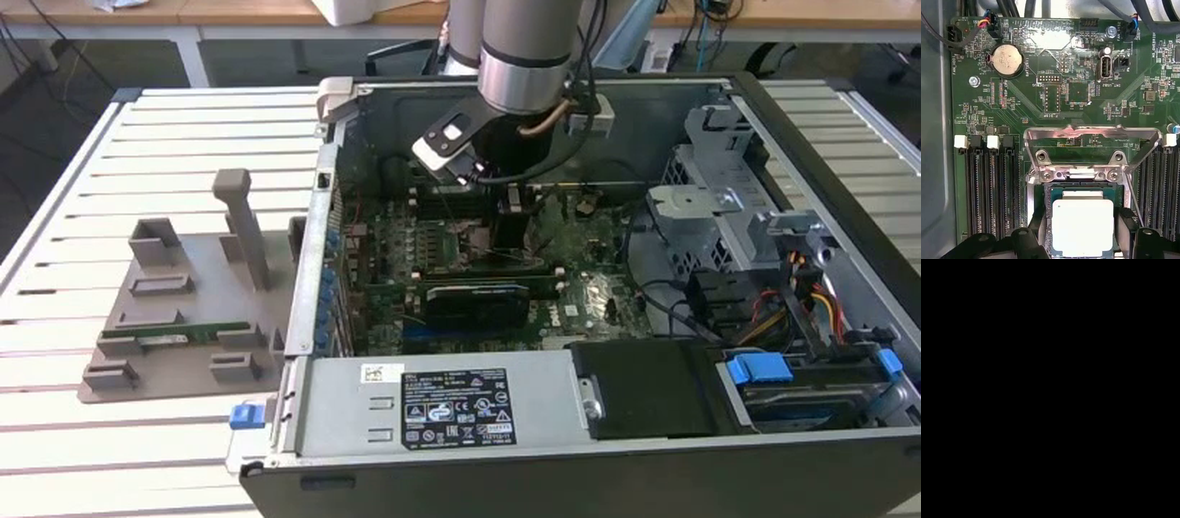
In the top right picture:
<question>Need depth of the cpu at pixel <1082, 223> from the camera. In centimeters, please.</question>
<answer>Looks like 14.6 cm.</answer>
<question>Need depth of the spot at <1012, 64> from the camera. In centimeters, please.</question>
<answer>Looks like 14.7 cm.</answer>
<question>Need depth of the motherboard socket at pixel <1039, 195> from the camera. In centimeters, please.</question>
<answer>Looks like 15.7 cm.</answer>
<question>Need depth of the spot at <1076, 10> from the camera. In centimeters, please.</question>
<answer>Looks like 16.2 cm.</answer>
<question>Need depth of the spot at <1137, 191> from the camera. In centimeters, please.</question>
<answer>Looks like 15.4 cm.</answer>
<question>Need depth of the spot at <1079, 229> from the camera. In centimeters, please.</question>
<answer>Looks like 14.7 cm.</answer>
